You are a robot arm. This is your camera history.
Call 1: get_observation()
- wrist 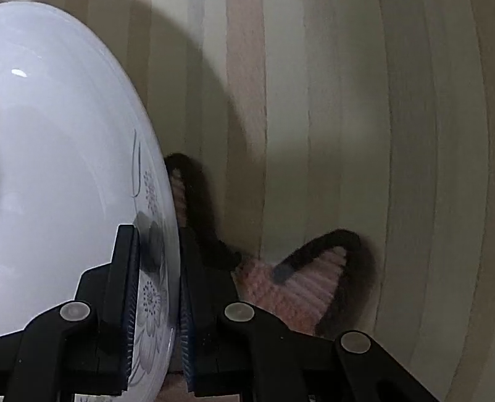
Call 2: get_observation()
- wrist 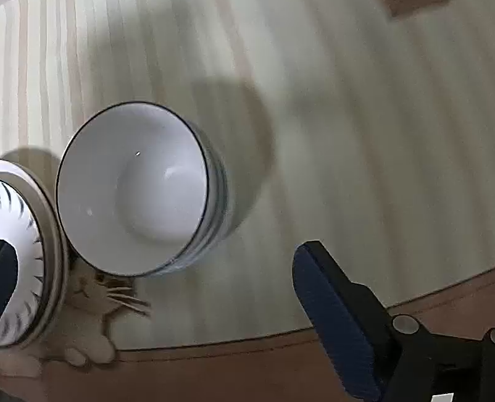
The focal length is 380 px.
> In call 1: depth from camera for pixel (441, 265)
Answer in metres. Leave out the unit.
0.120
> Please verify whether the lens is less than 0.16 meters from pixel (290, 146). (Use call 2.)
No.
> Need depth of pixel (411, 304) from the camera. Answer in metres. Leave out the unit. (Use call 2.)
0.272
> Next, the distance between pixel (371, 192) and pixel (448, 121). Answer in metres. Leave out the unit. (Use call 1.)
0.036
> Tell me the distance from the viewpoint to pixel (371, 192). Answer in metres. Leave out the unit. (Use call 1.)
0.124
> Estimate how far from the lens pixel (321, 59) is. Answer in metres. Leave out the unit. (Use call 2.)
0.308
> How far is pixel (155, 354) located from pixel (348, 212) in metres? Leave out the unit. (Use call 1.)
0.076
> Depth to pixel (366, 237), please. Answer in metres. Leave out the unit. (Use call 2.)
0.286
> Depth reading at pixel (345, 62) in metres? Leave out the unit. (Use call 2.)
0.303
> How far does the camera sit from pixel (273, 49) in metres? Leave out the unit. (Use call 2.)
0.318
